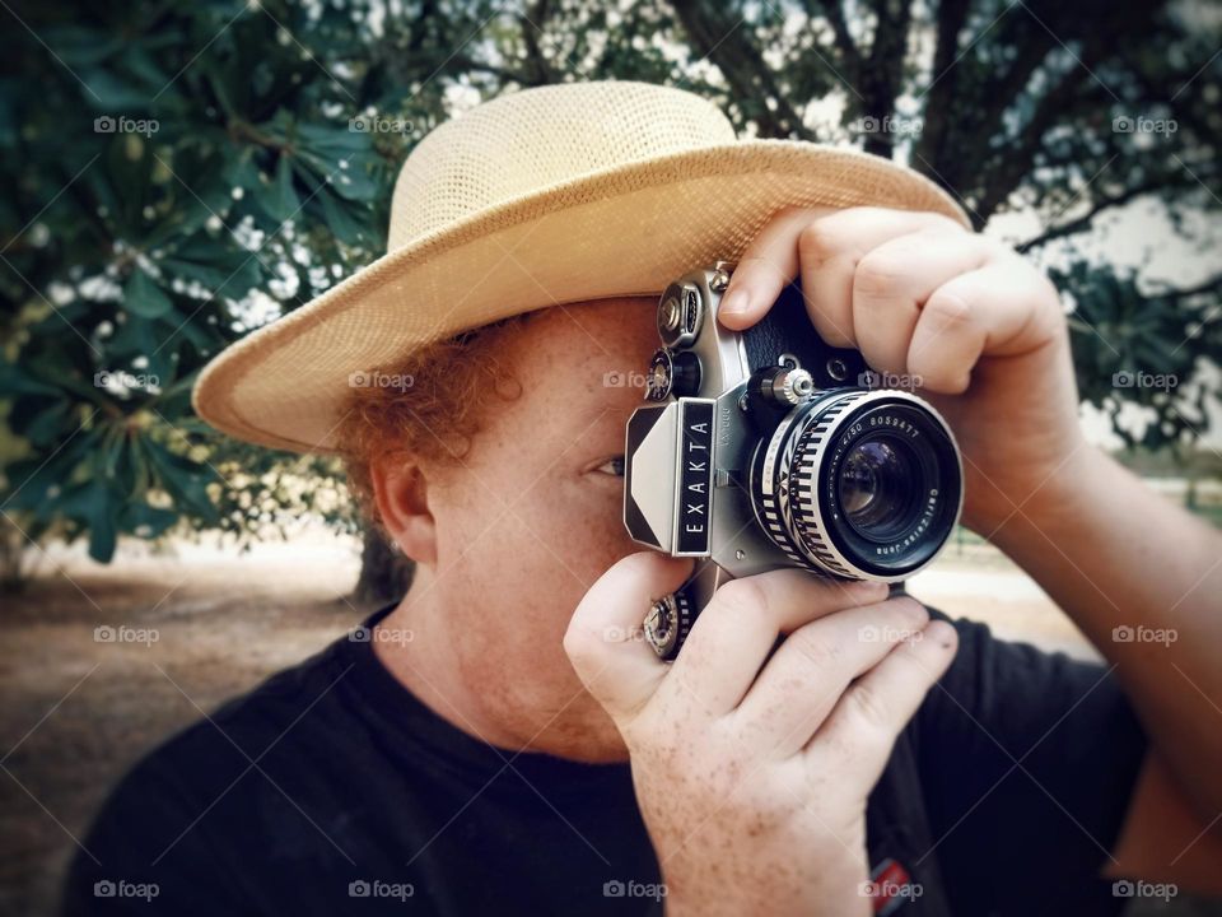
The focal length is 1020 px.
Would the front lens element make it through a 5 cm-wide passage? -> yes
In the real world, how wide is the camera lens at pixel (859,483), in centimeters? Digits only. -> 6.1
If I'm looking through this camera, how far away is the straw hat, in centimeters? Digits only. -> 35.5
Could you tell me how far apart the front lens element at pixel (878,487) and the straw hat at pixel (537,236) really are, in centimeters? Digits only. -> 14.6
